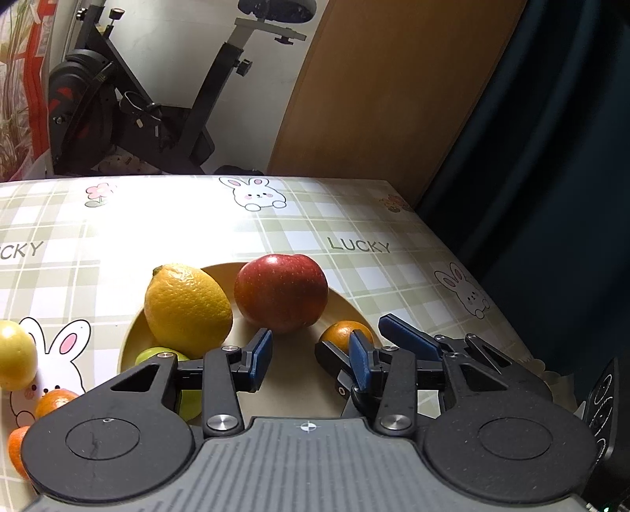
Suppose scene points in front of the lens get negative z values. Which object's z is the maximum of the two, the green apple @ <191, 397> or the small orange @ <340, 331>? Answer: The green apple
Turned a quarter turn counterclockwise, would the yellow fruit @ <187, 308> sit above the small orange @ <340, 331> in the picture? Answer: No
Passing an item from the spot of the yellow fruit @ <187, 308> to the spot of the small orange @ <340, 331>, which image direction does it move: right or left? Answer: Right
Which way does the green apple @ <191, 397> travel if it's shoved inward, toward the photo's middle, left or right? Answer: Right
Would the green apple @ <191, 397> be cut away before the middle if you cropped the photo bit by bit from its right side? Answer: No
